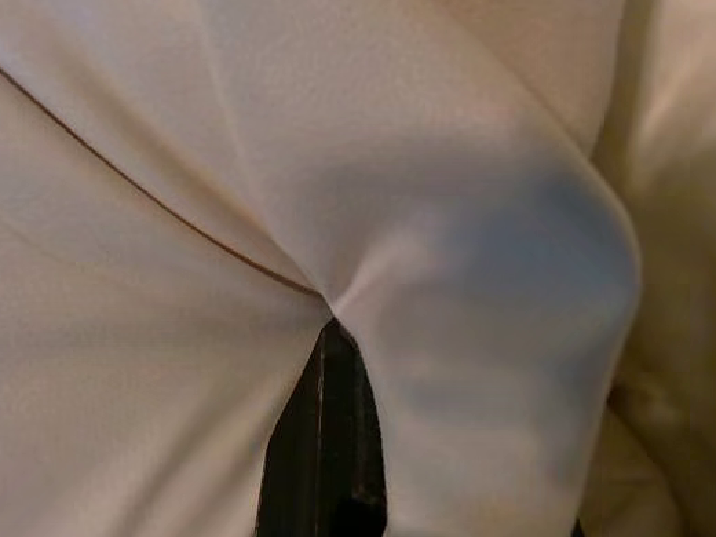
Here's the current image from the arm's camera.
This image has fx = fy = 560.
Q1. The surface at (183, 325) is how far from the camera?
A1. around 9.6 cm

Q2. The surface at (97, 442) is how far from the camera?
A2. around 9.6 cm

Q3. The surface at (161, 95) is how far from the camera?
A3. around 7.6 cm

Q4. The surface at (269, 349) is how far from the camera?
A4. around 9.7 cm

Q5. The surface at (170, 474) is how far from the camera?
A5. around 9.6 cm

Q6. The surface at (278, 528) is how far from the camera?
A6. around 6.7 cm

